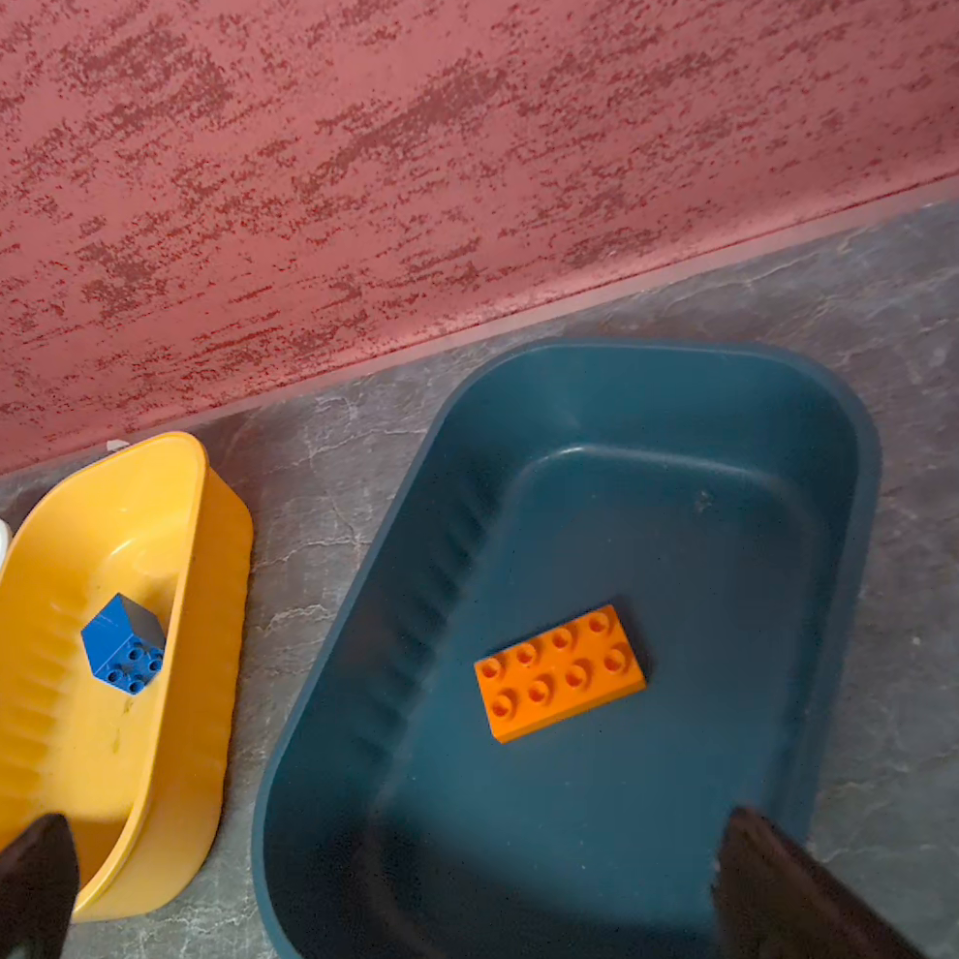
An arrow in the image starts at the orange lego @ (568, 670) and ends at the blue brick @ (122, 637). Ignoring vertical movement, which way does it point, right or left? Answer in JSON.
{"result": "left"}

If a pan meant to centre the yellow tub @ (141, 529) went the wrong way, which edge of the view would the yellow tub @ (141, 529) drift toward, left or right? Answer in JSON.
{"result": "left"}

If the gripper must move away from the blue brick @ (122, 637), should it shift right or left in this view? Answer in JSON.
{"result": "right"}

